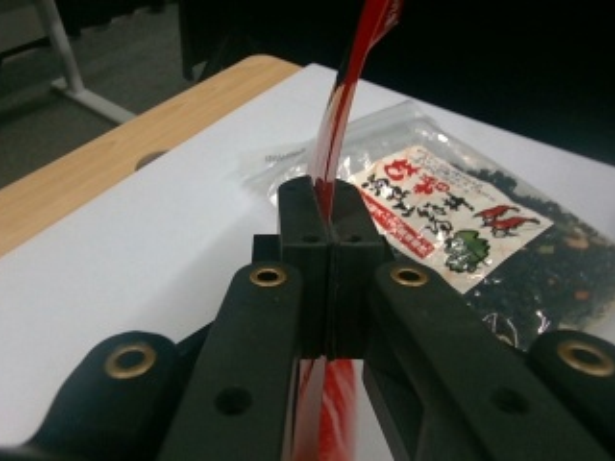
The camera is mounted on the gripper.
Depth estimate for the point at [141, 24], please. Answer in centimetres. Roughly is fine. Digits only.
225
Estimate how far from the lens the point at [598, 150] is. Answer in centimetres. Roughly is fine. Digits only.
43
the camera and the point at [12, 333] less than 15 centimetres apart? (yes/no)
No
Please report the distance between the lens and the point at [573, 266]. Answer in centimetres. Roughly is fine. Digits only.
27
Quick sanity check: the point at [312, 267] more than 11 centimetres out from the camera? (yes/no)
No
